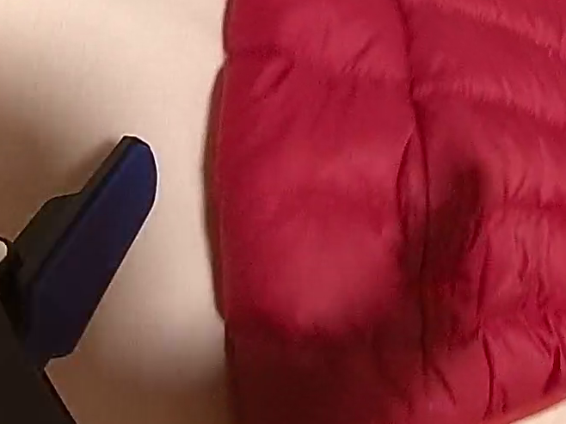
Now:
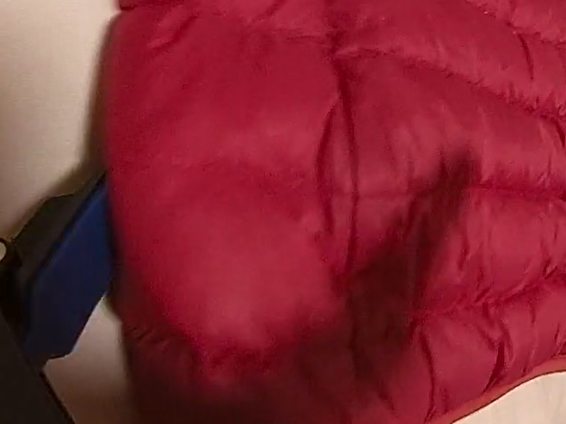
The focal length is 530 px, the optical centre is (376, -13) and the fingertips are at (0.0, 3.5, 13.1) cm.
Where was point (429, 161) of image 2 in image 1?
[493, 186]
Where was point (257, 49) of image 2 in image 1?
[345, 93]
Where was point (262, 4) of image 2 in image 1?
[349, 54]
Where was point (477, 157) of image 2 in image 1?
[538, 183]
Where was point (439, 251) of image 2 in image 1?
[501, 263]
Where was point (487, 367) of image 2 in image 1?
[544, 371]
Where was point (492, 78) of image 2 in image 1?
[554, 112]
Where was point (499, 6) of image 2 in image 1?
[562, 46]
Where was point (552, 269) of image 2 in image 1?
out of view
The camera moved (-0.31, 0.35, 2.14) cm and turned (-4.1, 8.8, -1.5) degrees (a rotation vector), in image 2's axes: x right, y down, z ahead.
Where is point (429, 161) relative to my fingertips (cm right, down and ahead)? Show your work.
In image 1: (493, 186)
Lens distortion: too large to triangulate
Depth ≈ 12.5 cm
Right of the camera ≈ 1.3 cm
Down from the camera ≈ 4.3 cm
From the fingertips = (right, down, depth) - fingertips = (1.3, 4.3, 12.5) - (0.0, 3.5, 13.1) = (1.3, 0.8, -0.6) cm
Is that point where the fingertips would close? yes
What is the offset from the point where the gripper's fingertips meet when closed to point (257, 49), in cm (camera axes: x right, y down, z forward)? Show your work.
In image 1: (345, 93)
Lens distortion: small
Without the rotation = (345, 93) rotated by (4.1, -8.8, 1.5) degrees = (260, 54)
Disparity in y = 54 - 49 = 5 px, too small to triangulate
Depth ≈ 11.2 cm
Right of the camera = (x - centre x) · depth / focal length = (257 - 376) · 11.2 / 530 = -2.5 cm
Down from the camera = (y - centre y) · depth / focal length = (49 - (-13)) · 11.2 / 530 = 1.3 cm
From the fingertips = (right, down, depth) - fingertips = (-2.5, 1.3, 11.2) - (0.0, 3.5, 13.1) = (-2.5, -2.2, -1.9) cm
Is that point where the fingertips would close? no
